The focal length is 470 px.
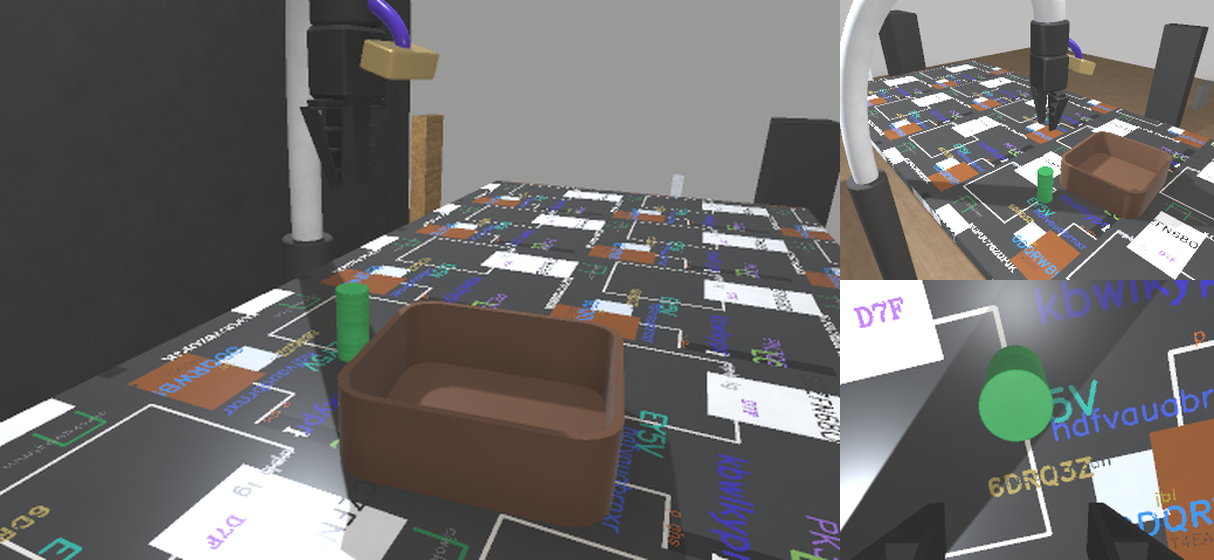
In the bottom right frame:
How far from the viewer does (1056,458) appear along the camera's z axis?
0.315 meters

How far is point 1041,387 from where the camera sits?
219 mm

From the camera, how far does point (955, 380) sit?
0.975 ft

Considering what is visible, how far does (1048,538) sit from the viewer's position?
33.3 centimetres

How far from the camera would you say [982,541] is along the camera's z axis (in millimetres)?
332
